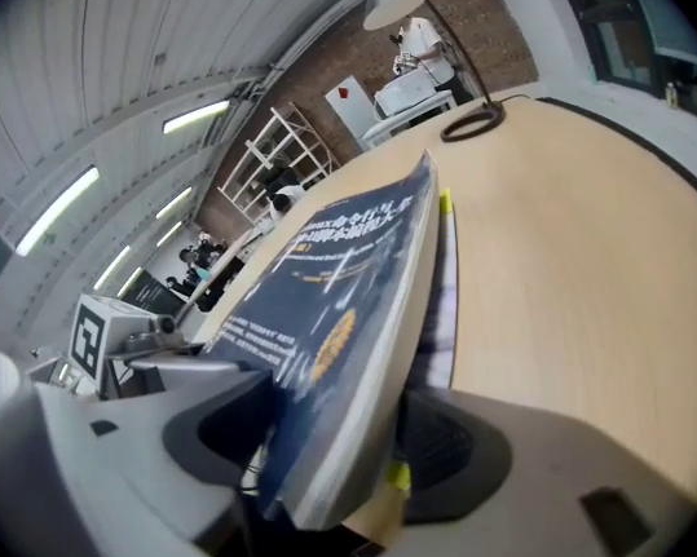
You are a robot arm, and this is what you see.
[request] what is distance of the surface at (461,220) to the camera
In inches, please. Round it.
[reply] 7 in
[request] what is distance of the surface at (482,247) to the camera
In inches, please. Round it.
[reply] 6 in
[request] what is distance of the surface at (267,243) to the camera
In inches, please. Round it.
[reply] 27 in
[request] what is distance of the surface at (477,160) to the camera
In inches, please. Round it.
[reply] 9 in
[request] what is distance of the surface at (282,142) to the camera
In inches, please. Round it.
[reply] 117 in
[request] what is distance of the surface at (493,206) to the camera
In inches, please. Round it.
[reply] 7 in
